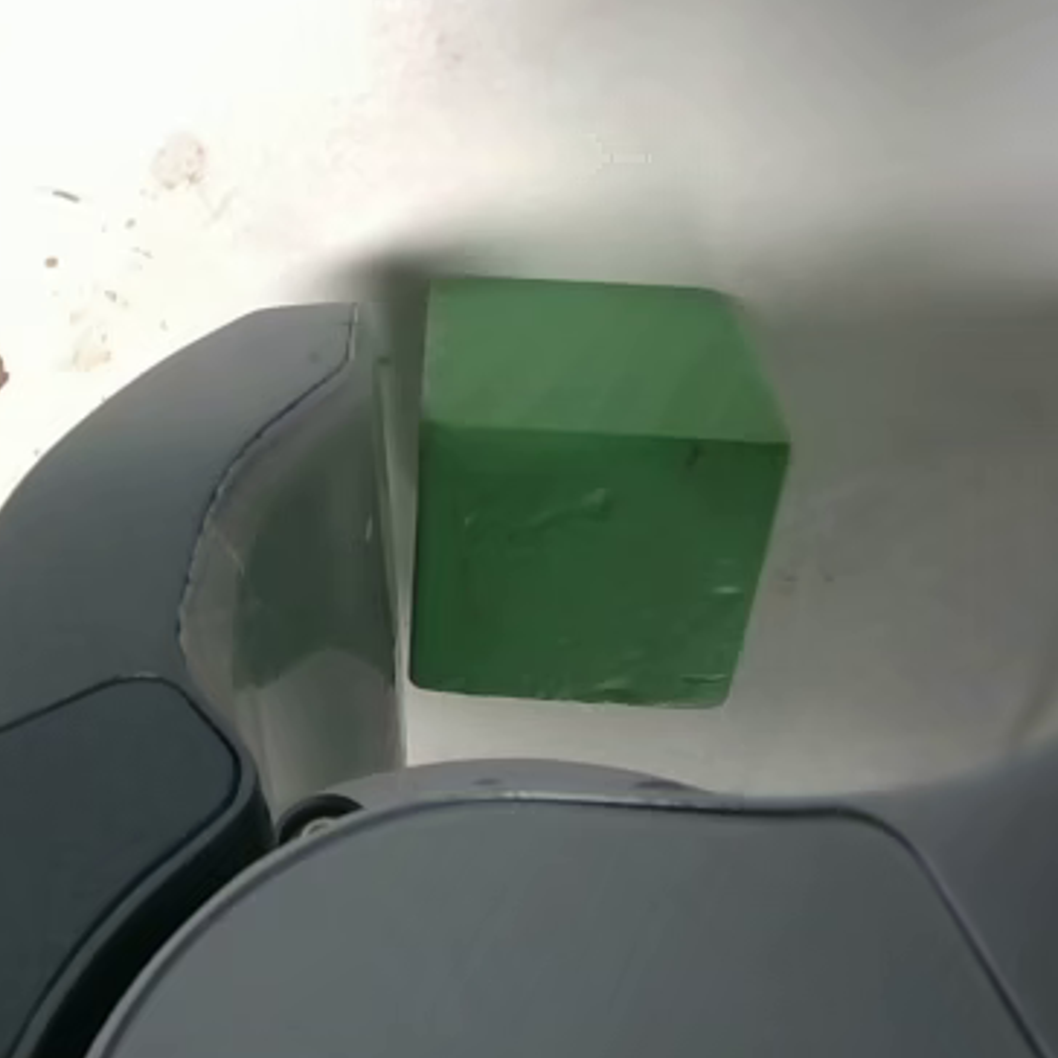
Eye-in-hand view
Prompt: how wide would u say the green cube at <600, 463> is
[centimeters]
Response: Approx. 3.8 cm

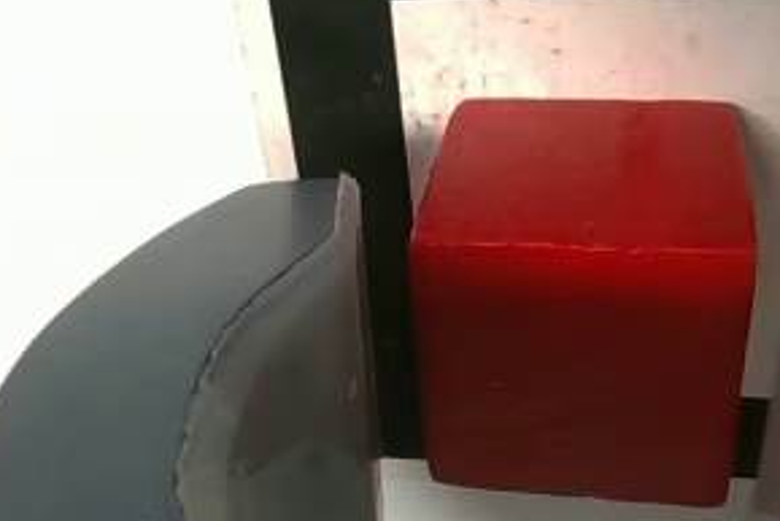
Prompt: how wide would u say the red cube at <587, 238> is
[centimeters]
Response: Approx. 3.8 cm

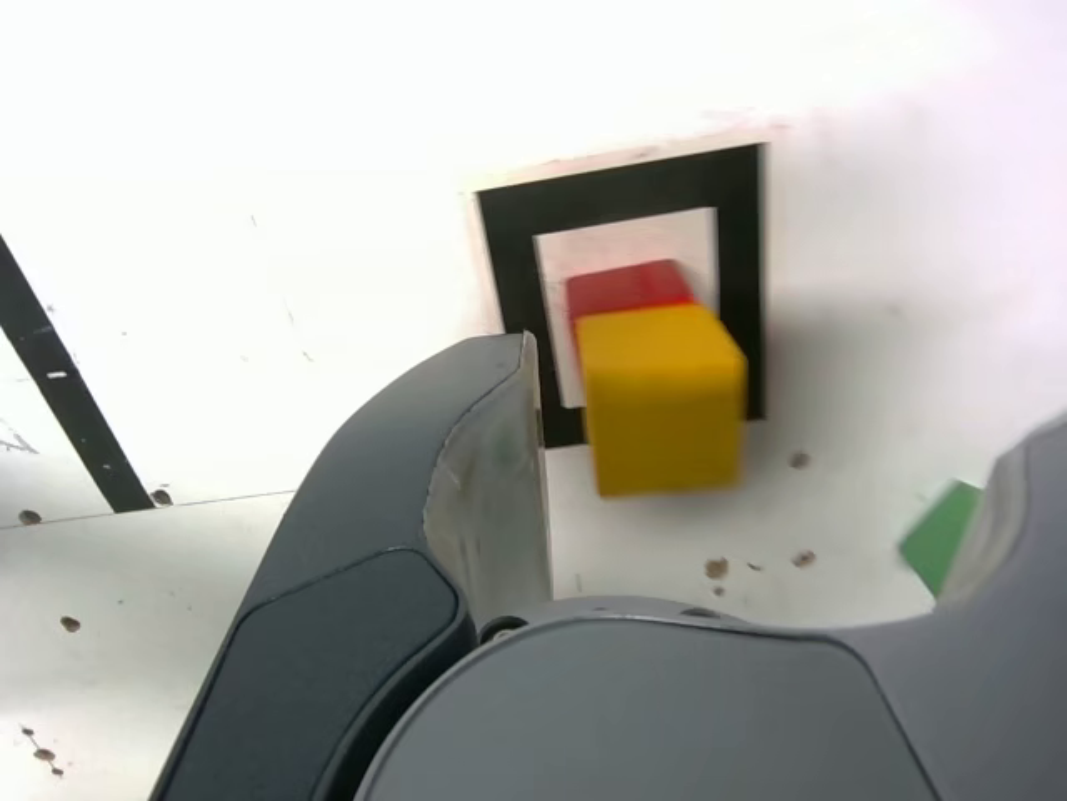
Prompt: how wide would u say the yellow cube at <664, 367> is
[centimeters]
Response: Approx. 4.1 cm

